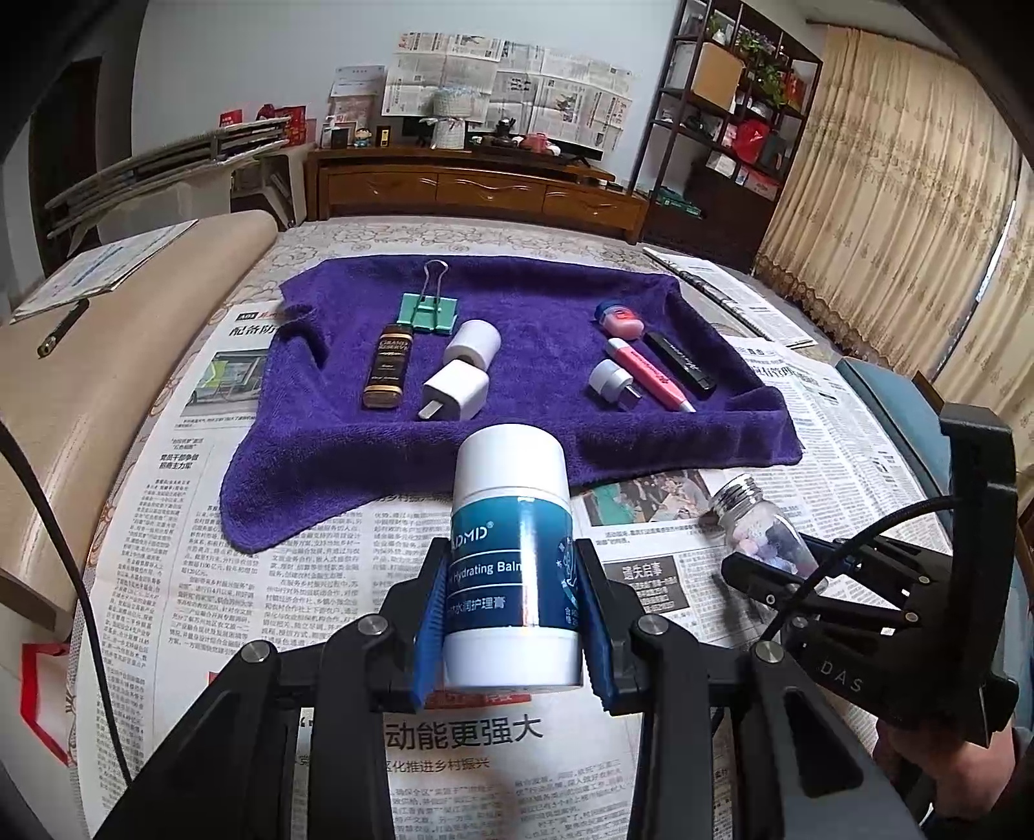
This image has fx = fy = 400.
Prompt: How broad is the blue label?
Response: about 3.1 centimeters

Prompt: Please tell me the depth of the green binder clip as seen from the camera.
Response: about 27.8 centimeters

Prompt: Please tell me the depth of the blue label as seen from the camera.
Response: about 8.9 centimeters

Prompt: What's the camera depth reading for the purple towel?
Response: about 16.2 centimeters

